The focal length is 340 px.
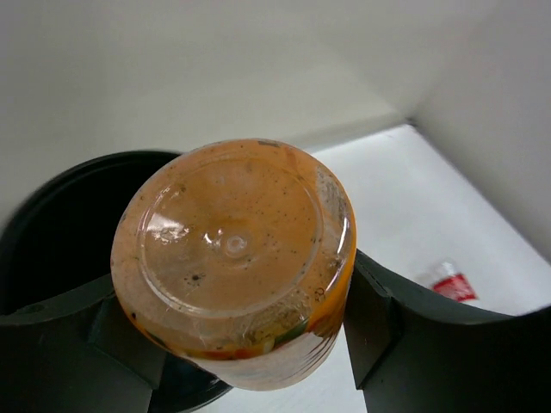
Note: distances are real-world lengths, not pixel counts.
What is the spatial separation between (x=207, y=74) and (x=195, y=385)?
1.380 feet

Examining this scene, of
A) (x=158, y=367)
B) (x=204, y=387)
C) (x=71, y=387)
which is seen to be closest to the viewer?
(x=71, y=387)

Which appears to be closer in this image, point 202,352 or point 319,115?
point 202,352

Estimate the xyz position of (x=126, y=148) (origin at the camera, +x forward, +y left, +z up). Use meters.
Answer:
(0.525, 0.238, 0.099)

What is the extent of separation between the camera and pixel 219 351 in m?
0.070

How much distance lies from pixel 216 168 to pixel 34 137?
44.9cm

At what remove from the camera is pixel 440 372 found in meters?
0.061

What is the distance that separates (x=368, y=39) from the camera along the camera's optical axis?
630 mm

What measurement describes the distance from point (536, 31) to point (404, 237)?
544 millimetres

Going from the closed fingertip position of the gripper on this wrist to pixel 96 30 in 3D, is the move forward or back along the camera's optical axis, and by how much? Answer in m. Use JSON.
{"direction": "forward", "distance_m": 0.219}

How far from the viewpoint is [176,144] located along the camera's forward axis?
58.0 centimetres

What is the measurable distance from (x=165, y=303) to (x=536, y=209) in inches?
41.00

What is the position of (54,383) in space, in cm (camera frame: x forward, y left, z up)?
(6.1, 4.1, -3.2)

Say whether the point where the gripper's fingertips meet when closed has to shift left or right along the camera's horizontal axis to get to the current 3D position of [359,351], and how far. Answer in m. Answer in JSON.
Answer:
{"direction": "right", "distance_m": 0.032}

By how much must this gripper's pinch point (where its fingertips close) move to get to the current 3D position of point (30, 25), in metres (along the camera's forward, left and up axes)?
(0.184, 0.241, 0.202)

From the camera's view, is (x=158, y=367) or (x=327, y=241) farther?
(x=158, y=367)

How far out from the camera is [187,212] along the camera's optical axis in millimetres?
93

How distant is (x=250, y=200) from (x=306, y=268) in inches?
1.01

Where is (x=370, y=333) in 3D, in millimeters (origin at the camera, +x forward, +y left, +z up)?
(97, -27, -35)

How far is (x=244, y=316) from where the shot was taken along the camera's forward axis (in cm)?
7.3

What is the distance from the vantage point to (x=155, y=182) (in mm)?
97

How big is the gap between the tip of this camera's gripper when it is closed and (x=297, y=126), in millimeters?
622

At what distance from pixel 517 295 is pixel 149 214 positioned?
870mm

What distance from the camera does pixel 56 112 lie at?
418 mm

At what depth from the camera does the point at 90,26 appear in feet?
1.189

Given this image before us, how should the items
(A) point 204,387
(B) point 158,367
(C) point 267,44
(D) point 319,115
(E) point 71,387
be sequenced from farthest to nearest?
(D) point 319,115
(C) point 267,44
(A) point 204,387
(B) point 158,367
(E) point 71,387
